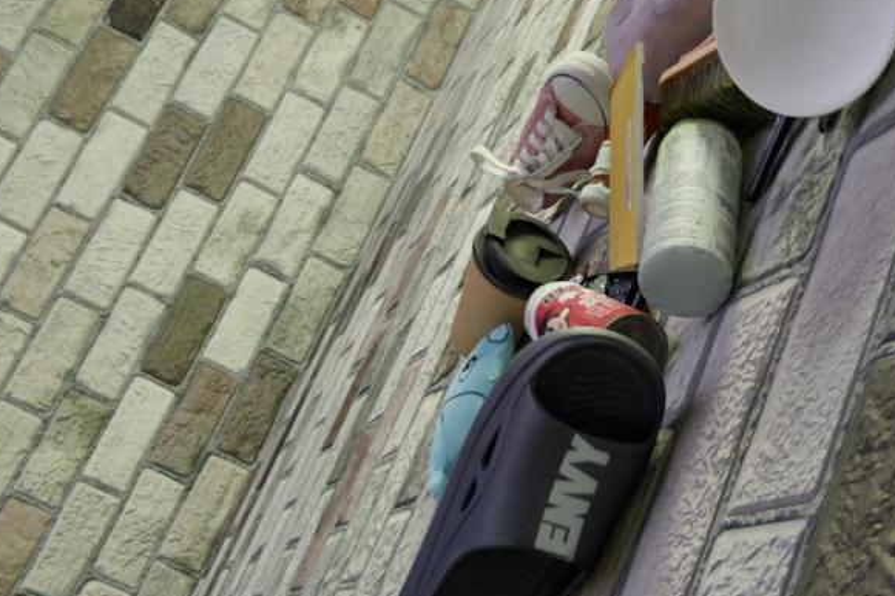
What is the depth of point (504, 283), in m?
1.23
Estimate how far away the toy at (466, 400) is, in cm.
124.4
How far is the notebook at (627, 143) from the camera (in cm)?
101.8
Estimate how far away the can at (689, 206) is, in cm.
91.3
